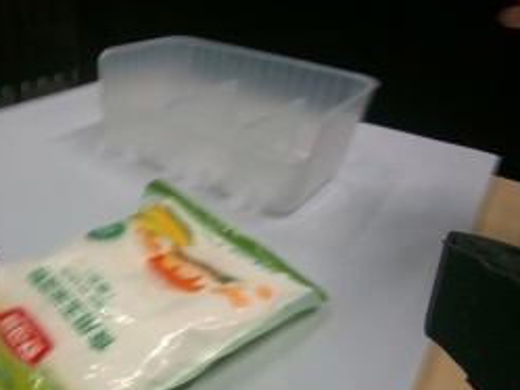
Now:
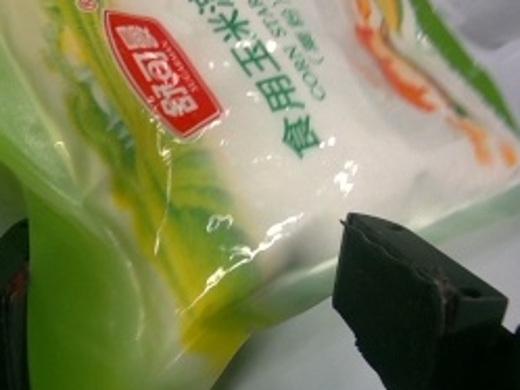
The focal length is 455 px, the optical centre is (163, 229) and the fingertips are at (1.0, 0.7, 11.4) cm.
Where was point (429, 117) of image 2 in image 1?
[197, 294]
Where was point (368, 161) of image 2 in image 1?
[147, 338]
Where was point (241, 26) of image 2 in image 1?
[63, 295]
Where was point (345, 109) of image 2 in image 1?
[129, 315]
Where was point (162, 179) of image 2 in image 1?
out of view
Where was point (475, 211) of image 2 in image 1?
[251, 334]
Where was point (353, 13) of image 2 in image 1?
[145, 252]
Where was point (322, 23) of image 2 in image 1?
[118, 271]
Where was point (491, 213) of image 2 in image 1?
[267, 329]
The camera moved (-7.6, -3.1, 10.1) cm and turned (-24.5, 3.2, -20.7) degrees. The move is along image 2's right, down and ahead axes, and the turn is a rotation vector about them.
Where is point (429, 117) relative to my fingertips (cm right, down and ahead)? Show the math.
Match in image 1: (197, 294)
Lens distortion: small
Corrected for the turn = (197, 294) rotated by (24.5, -3.2, 20.7) degrees = (182, 103)
Shift in x = 182 - 429 = -247 px
Pixels from centre = 182 - 163 = 19 px
Depth = (focal length * move right - pixels from centre * move ahead) / shift = (455 * (-7.6) - 19 * 10.1) / (-247) = (-3458 - 191.9) / (-247) = -3649.9 / (-247) = 14.8 cm
Right of the camera = (x - centre x) * depth / focal length = (429 - 163) * 14.8 / 455 = 8.7 cm
Down from the camera = (y - centre y) * depth / focal length = (117 - 229) * 14.8 / 455 = -3.6 cm
Offset = (right, down, depth) - fingertips = (8.7, -3.6, 14.8) - (1.0, 0.7, 11.4) = (7.7, -4.3, 3.4) cm
Between the fingers? no
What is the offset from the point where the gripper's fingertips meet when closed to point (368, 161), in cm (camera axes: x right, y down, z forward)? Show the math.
Match in image 1: (147, 338)
Lens distortion: small
Corrected for the turn = (147, 338) rotated by (24.5, -3.2, 20.7) degrees = (120, 127)
Shift in x = 120 - 368 = -248 px
Pixels from centre = 120 - 163 = -43 px
Depth = (focal length * move right - pixels from centre * move ahead) / shift = (455 * (-7.6) - (-43) * 10.1) / (-248) = (-3458 - (-434.3)) / (-248) = -3023.7 / (-248) = 12.2 cm
Right of the camera = (x - centre x) * depth / focal length = (368 - 163) * 12.2 / 455 = 5.5 cm
Down from the camera = (y - centre y) * depth / focal length = (161 - 229) * 12.2 / 455 = -1.8 cm
Offset = (right, down, depth) - fingertips = (5.5, -1.8, 12.2) - (1.0, 0.7, 11.4) = (4.5, -2.5, 0.8) cm
Between the fingers? no
